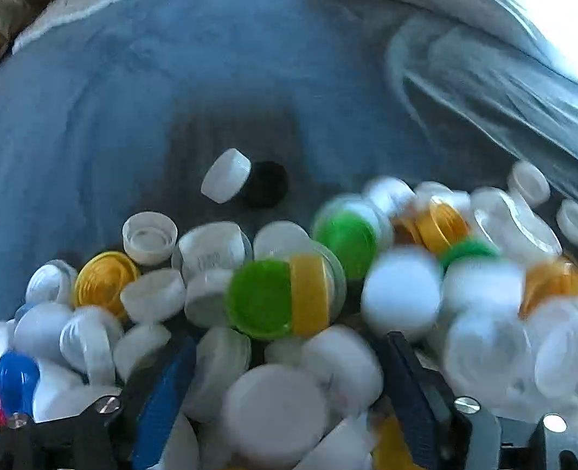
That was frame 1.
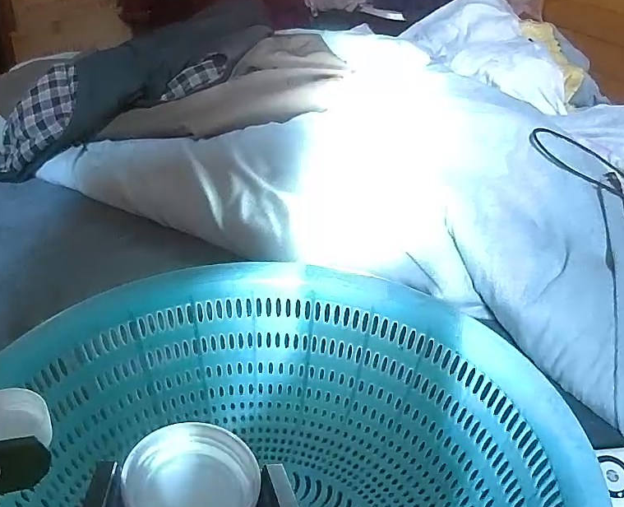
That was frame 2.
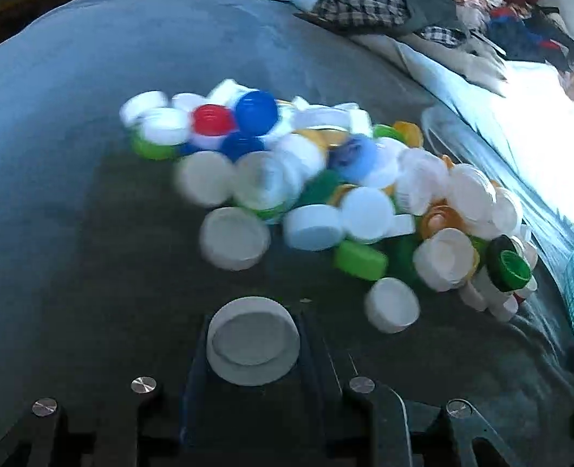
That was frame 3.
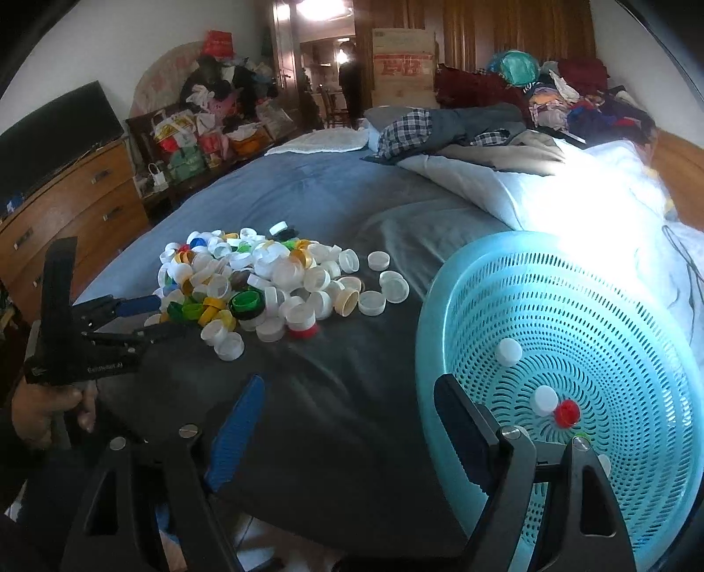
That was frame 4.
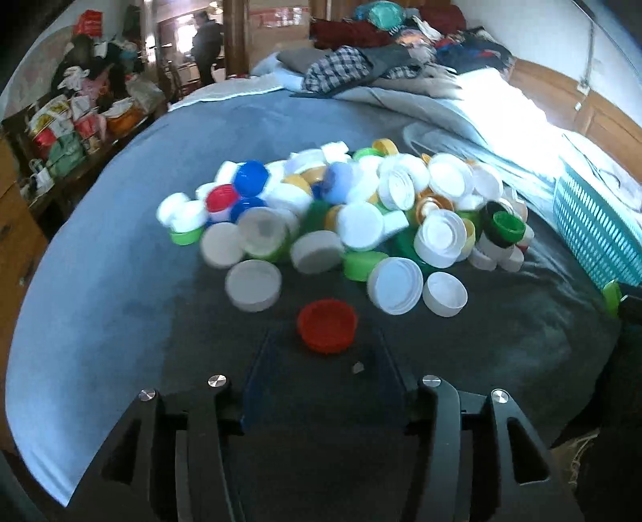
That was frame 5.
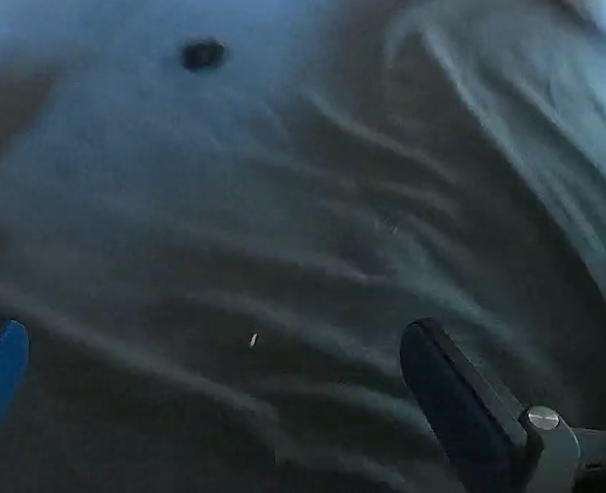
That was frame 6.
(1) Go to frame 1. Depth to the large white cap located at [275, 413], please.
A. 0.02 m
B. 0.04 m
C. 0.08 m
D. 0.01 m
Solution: C
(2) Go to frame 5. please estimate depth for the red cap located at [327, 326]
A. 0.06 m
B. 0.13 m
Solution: B
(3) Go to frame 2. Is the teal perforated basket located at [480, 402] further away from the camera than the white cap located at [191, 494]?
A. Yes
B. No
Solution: A
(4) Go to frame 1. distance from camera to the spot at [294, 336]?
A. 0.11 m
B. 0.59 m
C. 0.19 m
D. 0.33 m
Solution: A
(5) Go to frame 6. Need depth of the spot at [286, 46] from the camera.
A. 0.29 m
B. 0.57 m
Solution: A
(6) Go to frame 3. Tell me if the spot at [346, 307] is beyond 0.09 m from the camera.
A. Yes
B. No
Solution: A
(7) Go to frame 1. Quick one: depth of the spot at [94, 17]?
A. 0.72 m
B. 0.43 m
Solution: B
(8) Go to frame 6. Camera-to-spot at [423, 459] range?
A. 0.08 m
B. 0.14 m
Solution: B
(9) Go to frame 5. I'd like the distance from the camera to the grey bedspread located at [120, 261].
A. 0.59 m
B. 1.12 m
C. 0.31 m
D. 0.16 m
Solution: D
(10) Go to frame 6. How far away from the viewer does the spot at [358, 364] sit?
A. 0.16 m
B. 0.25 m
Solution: A
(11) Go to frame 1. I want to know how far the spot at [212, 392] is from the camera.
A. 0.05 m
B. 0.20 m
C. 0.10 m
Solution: C
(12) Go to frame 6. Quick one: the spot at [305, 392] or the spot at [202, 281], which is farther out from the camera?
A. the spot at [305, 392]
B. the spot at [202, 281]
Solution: B
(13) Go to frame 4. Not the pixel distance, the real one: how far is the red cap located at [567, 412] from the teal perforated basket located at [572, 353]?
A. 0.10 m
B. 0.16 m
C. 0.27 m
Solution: A
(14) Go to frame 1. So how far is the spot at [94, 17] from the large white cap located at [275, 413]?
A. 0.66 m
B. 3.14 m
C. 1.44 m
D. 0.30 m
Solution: A
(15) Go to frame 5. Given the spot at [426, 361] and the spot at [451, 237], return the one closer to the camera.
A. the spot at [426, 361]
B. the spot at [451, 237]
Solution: A
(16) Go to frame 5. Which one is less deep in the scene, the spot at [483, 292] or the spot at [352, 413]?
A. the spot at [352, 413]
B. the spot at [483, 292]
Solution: A
